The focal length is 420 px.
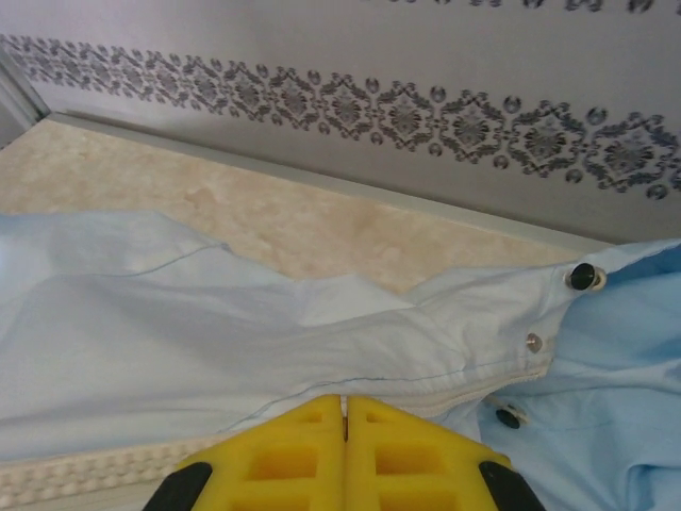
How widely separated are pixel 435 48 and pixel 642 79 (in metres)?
0.139

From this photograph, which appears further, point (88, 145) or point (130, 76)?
point (88, 145)

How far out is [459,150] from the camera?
1.233 feet

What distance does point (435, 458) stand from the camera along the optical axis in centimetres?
6.9

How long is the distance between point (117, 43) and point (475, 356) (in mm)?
514

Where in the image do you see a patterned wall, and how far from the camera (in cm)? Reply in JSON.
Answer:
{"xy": [426, 117], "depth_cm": 36.6}

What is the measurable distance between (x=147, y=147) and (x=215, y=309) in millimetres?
331

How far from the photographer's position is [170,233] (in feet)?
1.285

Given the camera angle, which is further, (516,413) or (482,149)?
(482,149)

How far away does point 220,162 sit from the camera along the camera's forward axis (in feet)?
1.684

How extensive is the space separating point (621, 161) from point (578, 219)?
0.070 meters

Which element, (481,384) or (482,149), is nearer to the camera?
(481,384)

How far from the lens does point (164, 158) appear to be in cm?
52.1

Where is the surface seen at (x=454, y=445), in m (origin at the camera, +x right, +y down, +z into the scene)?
(0.019, 0.031, 0.069)

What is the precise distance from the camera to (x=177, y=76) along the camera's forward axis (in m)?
0.475

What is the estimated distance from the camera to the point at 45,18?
1.647 feet

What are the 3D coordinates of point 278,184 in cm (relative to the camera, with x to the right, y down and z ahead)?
(-6.8, -8.2, 45.7)

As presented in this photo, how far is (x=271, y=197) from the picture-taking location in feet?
1.463
